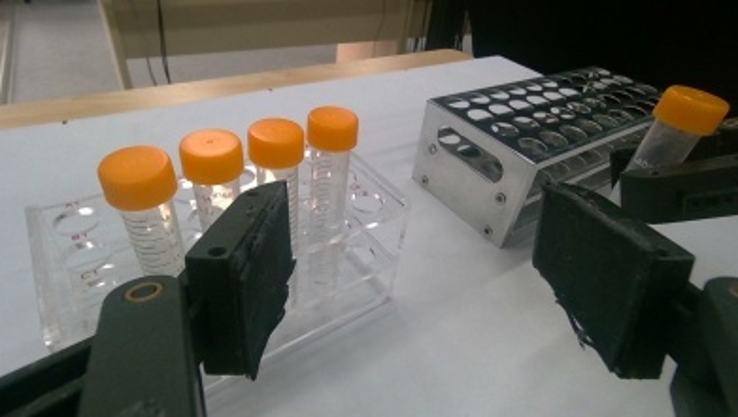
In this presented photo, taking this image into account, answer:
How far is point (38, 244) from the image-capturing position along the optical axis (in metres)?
0.159

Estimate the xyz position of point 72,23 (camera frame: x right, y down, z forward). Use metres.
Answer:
(-1.926, -1.203, 2.641)

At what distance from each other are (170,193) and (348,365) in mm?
130

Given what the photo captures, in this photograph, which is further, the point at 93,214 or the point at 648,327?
the point at 93,214

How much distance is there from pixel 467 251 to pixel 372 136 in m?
0.168

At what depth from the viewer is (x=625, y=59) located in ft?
3.475

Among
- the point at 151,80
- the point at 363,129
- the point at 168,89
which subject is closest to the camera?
the point at 363,129

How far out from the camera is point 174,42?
1.421m

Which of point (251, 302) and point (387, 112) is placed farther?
point (387, 112)

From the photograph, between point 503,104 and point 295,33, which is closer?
point 503,104

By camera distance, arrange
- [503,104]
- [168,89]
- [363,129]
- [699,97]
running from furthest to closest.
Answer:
[168,89]
[363,129]
[503,104]
[699,97]

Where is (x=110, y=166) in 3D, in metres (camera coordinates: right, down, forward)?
(-0.078, -0.013, 0.124)

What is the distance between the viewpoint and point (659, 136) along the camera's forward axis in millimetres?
155

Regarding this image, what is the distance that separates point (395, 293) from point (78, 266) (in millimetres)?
164

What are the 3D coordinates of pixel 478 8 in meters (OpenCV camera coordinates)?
(0.395, -0.721, 1.459)

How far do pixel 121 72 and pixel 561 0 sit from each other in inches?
57.15

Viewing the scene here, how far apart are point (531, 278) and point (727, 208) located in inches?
5.45

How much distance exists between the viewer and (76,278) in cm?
15.3

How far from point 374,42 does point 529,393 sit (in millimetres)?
1801

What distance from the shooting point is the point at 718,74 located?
90.1 cm

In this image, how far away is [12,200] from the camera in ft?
0.925

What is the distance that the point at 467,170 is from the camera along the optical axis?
299 millimetres

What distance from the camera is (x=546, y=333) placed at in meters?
0.243
